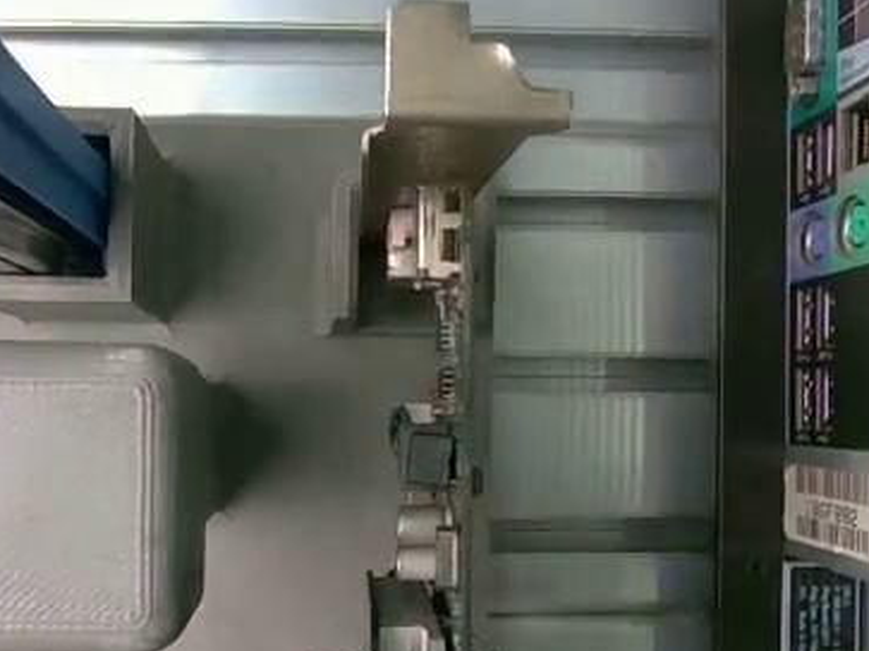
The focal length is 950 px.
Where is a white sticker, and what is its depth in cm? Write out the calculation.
Location: (834, 513)
Opposite edges: (832, 552), (836, 471)
Size in pixels = sqrt((836 - 832)^2 + (552 - 471)^2) = 81 px
True size: about 1.7 cm
Depth = focal length * true size / size in pixels = 950 * 1.7 / 81 = 19.9 cm
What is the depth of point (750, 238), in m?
0.21
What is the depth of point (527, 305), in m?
0.23
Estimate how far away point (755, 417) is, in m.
0.22
